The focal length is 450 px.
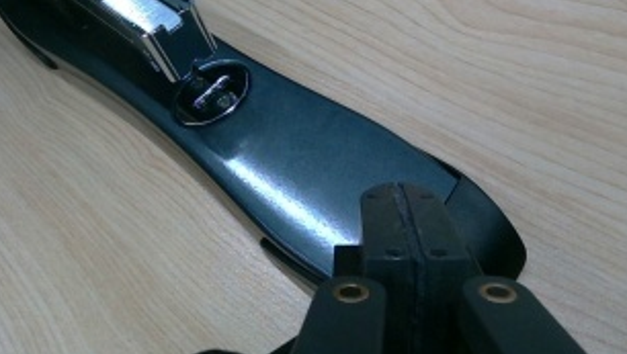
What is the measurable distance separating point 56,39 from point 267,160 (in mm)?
108

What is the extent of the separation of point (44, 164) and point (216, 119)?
2.90 inches

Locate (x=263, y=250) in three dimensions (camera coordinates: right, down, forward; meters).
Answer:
(-0.015, 0.022, 0.137)

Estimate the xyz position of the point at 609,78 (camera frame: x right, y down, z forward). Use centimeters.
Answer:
(10.0, -3.4, 14.2)

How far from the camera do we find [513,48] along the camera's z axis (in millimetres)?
157

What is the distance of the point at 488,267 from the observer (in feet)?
0.307

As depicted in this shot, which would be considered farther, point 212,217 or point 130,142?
point 130,142

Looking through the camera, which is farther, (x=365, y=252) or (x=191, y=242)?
(x=191, y=242)

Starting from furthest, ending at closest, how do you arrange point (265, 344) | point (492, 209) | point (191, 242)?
point (191, 242) → point (265, 344) → point (492, 209)

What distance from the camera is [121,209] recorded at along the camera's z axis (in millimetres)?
155

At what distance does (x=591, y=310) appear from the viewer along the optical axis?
0.108 m

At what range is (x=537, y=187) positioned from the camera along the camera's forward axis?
12.8 cm

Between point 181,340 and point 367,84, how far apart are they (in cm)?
10.3

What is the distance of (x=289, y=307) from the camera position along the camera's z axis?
126 mm

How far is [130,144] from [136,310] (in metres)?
0.063

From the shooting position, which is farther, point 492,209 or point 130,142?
point 130,142

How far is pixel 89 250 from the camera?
14.9 cm

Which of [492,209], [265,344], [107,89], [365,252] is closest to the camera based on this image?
[365,252]

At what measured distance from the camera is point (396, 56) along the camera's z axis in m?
0.166

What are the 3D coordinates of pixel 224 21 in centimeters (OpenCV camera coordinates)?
(-3.7, -6.6, 19.5)

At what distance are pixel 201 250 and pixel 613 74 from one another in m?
0.148

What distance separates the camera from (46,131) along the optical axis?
0.595 feet

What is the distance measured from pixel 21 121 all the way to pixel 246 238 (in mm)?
112
